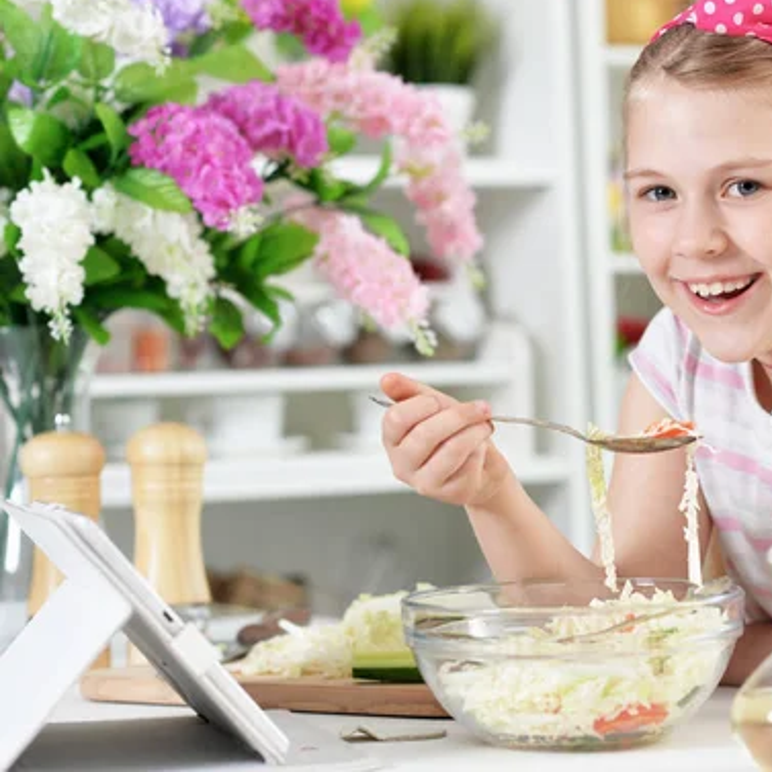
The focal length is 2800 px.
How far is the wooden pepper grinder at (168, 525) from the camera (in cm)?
230.8
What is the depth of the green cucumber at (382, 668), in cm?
199.5
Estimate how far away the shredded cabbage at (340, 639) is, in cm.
208.8
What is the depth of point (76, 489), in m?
2.218
